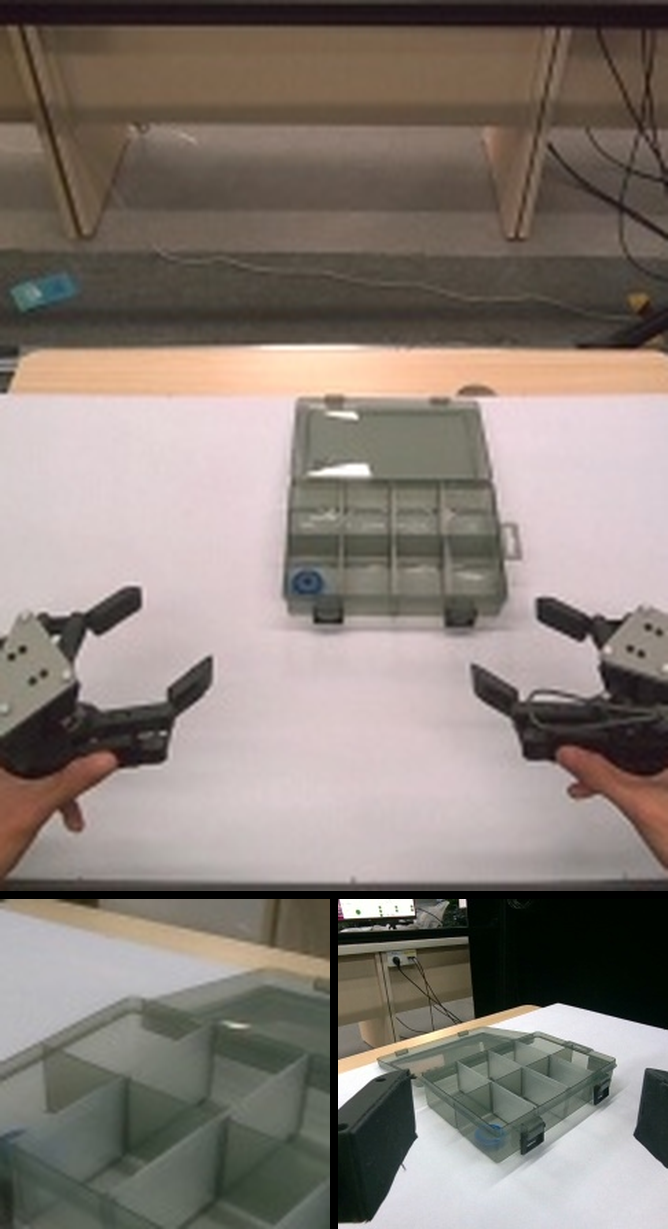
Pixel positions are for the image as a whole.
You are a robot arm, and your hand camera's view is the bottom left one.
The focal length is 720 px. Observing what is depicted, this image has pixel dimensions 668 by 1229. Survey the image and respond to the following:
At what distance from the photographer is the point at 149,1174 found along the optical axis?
24.5cm

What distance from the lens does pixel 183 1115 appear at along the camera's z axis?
28.9 cm

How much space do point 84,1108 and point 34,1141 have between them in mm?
28

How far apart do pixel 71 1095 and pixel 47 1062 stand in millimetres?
18

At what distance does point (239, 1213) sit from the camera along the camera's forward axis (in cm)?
28.9

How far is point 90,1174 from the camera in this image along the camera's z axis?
302mm

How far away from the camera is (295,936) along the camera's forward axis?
6.110 ft

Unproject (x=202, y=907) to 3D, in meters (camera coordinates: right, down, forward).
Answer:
(0.110, -0.513, 2.527)

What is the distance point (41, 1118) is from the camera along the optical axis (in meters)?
0.339

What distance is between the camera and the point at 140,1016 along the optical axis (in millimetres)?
372

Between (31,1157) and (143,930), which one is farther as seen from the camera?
(143,930)

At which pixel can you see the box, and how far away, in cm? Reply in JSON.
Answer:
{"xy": [265, 1164], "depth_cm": 27.3}

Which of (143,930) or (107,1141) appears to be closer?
(107,1141)

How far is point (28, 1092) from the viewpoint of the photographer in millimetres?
326

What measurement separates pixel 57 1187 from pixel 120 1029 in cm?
13.7

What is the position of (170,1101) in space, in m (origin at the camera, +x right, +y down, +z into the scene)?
(0.001, 0.015, 0.290)
